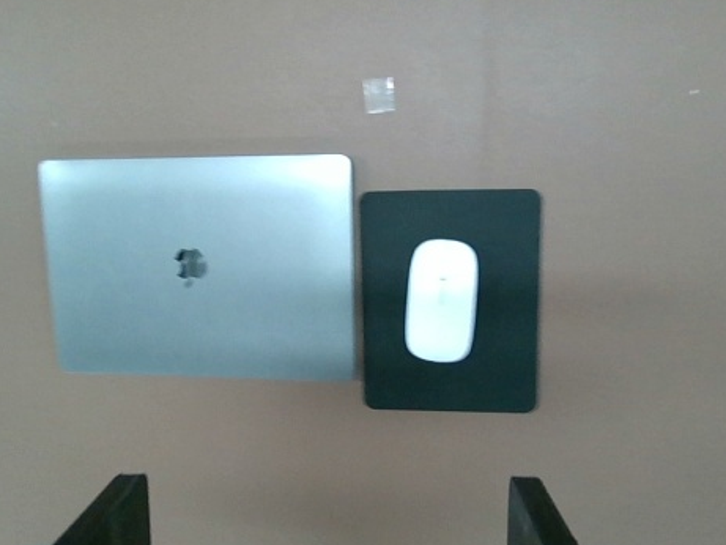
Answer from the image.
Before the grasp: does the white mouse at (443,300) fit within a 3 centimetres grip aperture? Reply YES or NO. NO
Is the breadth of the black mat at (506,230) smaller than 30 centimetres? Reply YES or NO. YES
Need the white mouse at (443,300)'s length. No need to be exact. 11 centimetres
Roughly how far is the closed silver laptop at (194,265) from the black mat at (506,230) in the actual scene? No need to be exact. 29 centimetres
